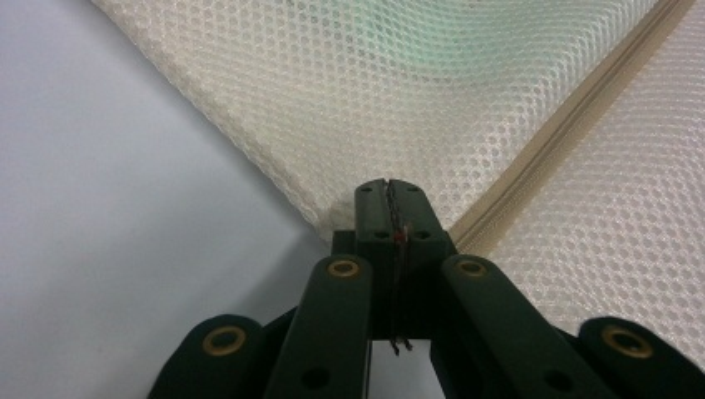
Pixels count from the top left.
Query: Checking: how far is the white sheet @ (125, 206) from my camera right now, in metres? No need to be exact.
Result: About 0.11 metres.
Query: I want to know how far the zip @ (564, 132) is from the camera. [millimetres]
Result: About 140 millimetres.
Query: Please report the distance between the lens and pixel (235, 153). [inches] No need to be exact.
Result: About 5 inches.
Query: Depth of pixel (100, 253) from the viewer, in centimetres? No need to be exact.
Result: About 10 centimetres.
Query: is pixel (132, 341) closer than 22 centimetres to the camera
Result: Yep.
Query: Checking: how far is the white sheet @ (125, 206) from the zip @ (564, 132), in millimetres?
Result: About 157 millimetres.
